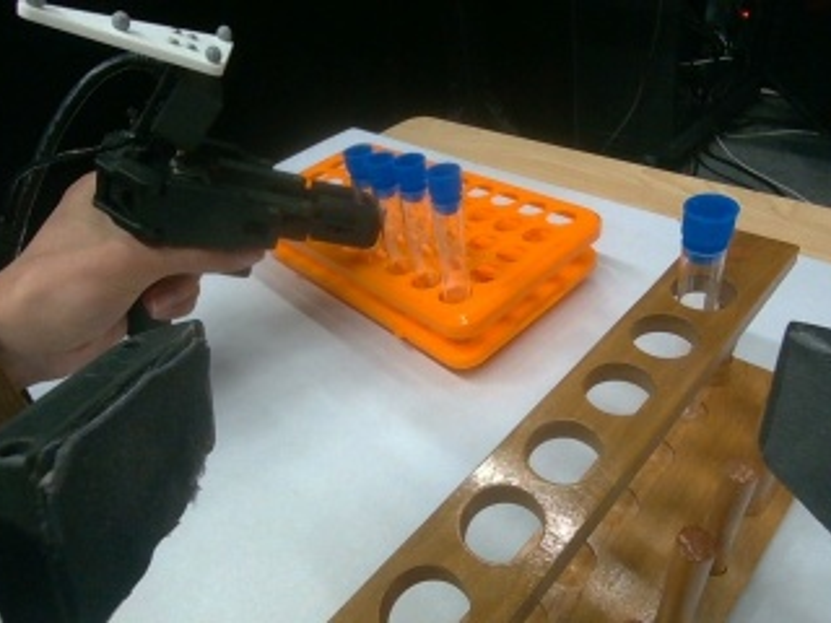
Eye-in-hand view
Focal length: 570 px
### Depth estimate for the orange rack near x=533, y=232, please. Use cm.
Roughly 33.2 cm.

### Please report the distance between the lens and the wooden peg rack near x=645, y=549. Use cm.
The depth is 20.9 cm.

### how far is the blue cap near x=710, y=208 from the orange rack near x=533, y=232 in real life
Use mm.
It's about 155 mm.

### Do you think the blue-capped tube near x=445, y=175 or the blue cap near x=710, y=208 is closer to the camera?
Closer: the blue cap

